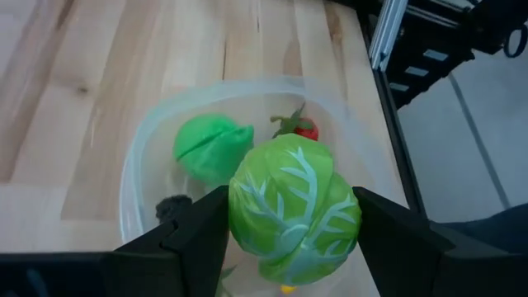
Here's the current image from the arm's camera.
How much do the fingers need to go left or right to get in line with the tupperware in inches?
left: 4.6 in

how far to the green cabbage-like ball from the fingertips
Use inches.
~0.9 in

